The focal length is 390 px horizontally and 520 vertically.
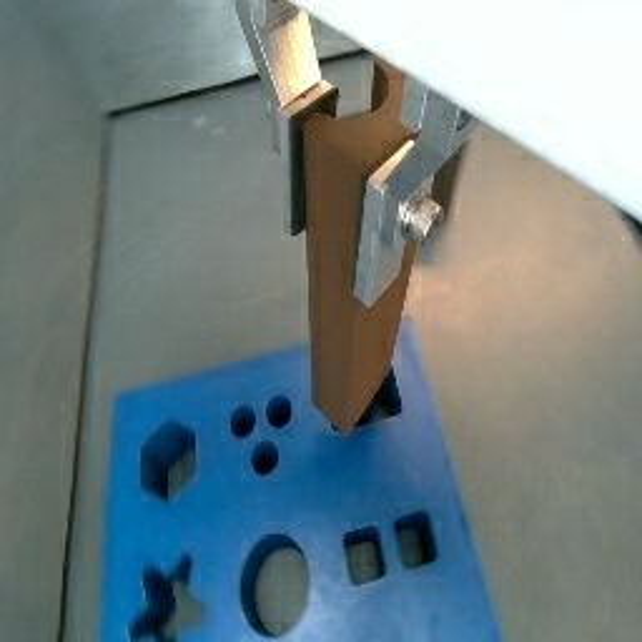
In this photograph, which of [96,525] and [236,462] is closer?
[236,462]

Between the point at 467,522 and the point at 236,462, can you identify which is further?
the point at 236,462

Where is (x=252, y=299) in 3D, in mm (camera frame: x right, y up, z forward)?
(-59, 17, 378)

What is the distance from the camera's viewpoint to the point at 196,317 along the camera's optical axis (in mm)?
374

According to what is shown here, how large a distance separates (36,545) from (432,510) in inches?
11.01

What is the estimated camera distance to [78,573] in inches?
11.50

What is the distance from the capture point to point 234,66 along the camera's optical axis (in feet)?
1.657

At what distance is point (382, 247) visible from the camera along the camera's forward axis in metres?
0.125

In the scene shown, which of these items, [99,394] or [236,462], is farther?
[99,394]

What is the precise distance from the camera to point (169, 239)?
414 millimetres

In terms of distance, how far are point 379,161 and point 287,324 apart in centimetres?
24.8

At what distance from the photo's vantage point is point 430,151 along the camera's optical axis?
0.324 feet

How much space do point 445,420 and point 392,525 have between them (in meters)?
0.100

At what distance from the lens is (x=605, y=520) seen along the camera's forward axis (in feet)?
0.925

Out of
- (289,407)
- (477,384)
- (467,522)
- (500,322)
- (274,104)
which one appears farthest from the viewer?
(500,322)

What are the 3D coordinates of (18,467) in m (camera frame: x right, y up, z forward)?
(-0.220, -0.081, 0.290)

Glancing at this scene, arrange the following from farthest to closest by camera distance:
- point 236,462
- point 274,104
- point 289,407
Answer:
point 289,407
point 236,462
point 274,104

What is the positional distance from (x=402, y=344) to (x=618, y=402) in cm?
18.5

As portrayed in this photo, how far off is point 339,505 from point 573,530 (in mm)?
175

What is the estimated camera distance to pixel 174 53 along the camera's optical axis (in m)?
0.491

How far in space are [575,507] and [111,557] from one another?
325 mm

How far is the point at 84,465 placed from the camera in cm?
32.5

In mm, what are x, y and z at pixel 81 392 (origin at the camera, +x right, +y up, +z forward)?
(-209, -47, 352)
